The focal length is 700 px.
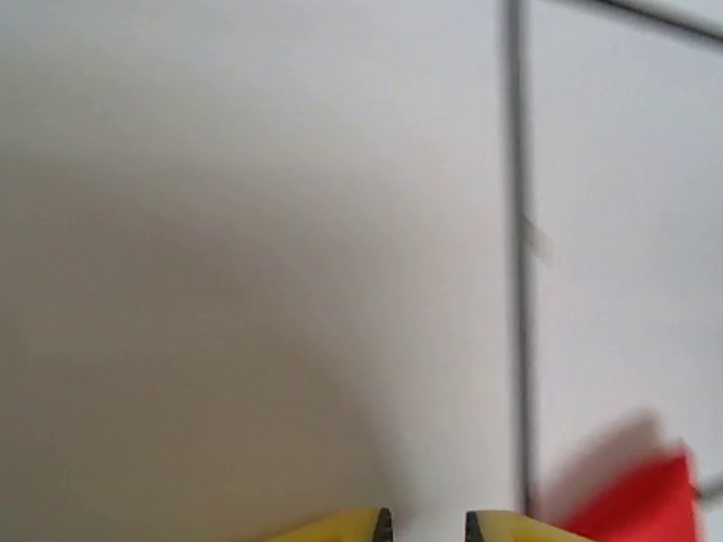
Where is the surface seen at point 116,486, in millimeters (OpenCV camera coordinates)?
(-27, 24, 78)

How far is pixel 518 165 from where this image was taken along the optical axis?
4.44 inches

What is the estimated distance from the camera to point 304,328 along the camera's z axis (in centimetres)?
9.1

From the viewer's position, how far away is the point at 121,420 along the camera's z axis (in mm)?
78

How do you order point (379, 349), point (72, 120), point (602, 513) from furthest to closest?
point (602, 513) > point (379, 349) > point (72, 120)

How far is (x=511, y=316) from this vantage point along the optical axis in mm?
111

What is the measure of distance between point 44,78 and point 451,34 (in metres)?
0.06

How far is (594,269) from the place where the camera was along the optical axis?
0.12m

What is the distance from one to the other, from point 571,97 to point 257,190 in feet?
0.21

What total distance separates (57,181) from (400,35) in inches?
2.00

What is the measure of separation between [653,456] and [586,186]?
56 mm

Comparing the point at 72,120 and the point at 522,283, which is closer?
the point at 72,120

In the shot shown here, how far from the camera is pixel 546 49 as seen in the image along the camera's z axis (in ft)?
0.38

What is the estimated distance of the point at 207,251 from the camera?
8.4 centimetres

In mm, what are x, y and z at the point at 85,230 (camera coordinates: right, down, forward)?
(-29, -4, 77)

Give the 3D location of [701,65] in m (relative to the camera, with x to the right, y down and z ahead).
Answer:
(0.072, -0.044, 0.143)

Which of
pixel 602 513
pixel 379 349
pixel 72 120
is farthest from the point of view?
pixel 602 513

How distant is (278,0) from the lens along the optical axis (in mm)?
89

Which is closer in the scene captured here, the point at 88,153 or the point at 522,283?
the point at 88,153

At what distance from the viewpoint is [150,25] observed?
8.1cm

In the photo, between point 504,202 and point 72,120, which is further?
point 504,202

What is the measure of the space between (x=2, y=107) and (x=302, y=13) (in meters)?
0.04
